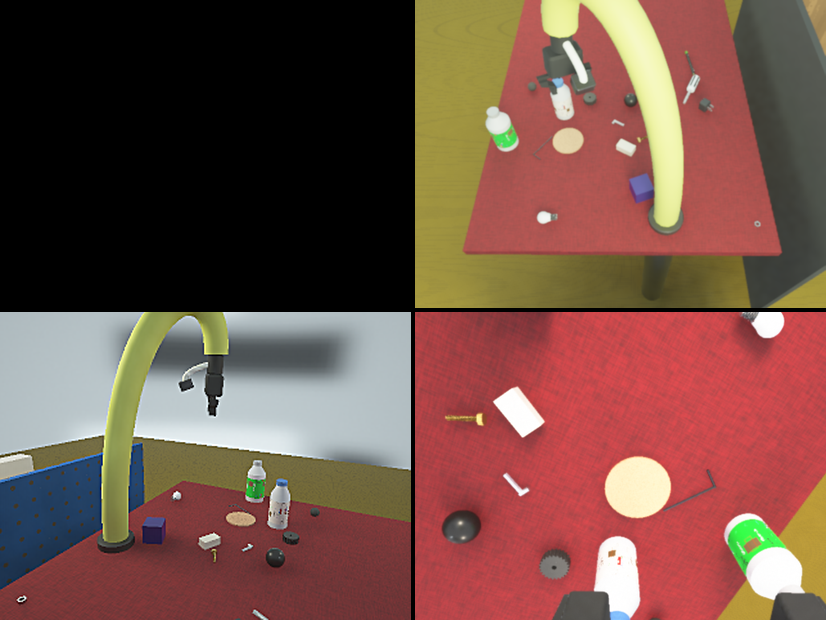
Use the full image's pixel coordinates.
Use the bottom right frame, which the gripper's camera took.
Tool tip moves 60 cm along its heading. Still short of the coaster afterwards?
nope
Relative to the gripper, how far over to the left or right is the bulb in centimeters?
10.9 cm right
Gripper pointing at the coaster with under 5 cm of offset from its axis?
nope
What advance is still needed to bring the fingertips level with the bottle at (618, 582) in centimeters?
21.2 cm
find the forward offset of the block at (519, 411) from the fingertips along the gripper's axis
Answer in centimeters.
28.3 cm
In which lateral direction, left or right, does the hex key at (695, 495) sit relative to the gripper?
right
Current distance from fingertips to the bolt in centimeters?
35.3 cm
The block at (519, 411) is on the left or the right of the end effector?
left
